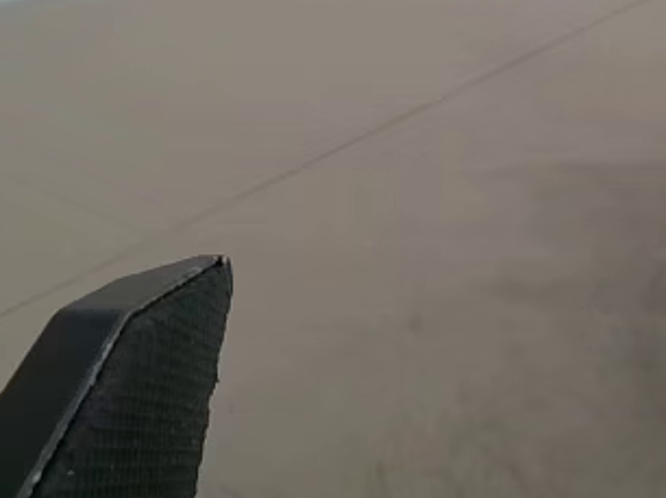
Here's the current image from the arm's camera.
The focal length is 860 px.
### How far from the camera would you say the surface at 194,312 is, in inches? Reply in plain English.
From the lens, the surface at 194,312 is about 3.8 inches away.

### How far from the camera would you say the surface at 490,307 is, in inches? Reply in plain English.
From the lens, the surface at 490,307 is about 9.6 inches away.

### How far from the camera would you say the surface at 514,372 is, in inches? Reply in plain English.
From the lens, the surface at 514,372 is about 8.7 inches away.

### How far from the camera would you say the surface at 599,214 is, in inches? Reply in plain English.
From the lens, the surface at 599,214 is about 11.2 inches away.

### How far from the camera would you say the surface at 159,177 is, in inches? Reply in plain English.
From the lens, the surface at 159,177 is about 13.2 inches away.

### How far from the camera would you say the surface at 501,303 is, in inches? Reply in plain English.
From the lens, the surface at 501,303 is about 9.7 inches away.

